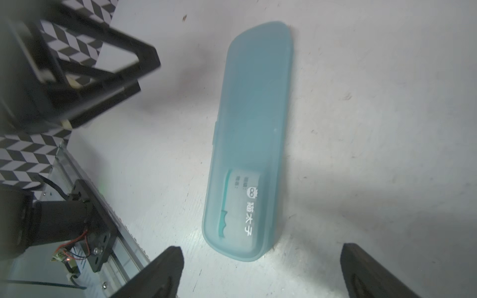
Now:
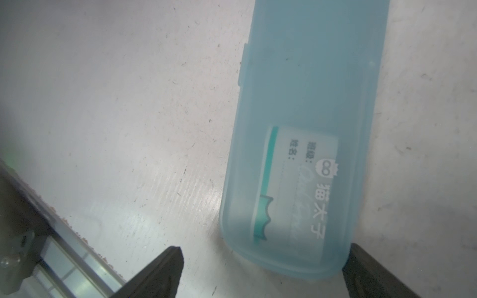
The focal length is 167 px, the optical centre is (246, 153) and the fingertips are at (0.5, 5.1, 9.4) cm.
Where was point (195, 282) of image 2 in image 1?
[190, 267]
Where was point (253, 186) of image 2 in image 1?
[218, 205]
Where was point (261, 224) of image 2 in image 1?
[221, 228]
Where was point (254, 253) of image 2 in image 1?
[219, 247]
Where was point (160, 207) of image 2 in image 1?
[174, 218]
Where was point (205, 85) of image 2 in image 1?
[199, 141]
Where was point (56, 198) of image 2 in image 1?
[122, 213]
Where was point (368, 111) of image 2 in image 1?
[275, 156]
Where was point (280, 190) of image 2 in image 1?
[231, 207]
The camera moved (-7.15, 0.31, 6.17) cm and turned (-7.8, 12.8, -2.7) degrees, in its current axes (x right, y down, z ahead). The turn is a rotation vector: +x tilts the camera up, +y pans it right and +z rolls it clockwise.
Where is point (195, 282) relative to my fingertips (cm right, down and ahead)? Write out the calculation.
In image 1: (190, 267)
Lens distortion: small
With the camera's turn undone = (190, 267) rotated by (7.8, -12.8, 2.7) degrees = (146, 243)
Shift in x = 146 - 195 = -49 px
Pixels from centre = 146 - 246 = -100 px
Depth = (focal length * move right - pixels from centre * move ahead) / shift = (167 * (-7.15) - (-100) * 6.17) / (-49) = (-1194.05 - (-617)) / (-49) = -577.05 / (-49) = 11.8 cm
Right of the camera ≈ -3.6 cm
Down from the camera ≈ 8.5 cm
Offset = (right, down, depth) - fingertips = (-3.6, 8.5, 11.8) - (0.5, 5.1, 9.4) = (-4.1, 3.4, 2.4) cm
Is that point where the fingertips would close? no
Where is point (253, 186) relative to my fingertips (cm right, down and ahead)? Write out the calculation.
In image 1: (218, 205)
Lens distortion: small
With the camera's turn undone = (218, 205) rotated by (7.8, -12.8, 2.7) degrees = (177, 181)
Shift in x = 177 - 253 = -76 px
Pixels from centre = 177 - 246 = -69 px
Depth = (focal length * move right - pixels from centre * move ahead) / shift = (167 * (-7.15) - (-69) * 6.17) / (-76) = (-1194.05 - (-425.73)) / (-76) = -768.32 / (-76) = 10.1 cm
Right of the camera ≈ 0.4 cm
Down from the camera ≈ 1.8 cm
Offset = (right, down, depth) - fingertips = (0.4, 1.8, 10.1) - (0.5, 5.1, 9.4) = (-0.1, -3.3, 0.7) cm
Is that point where the fingertips would close? no
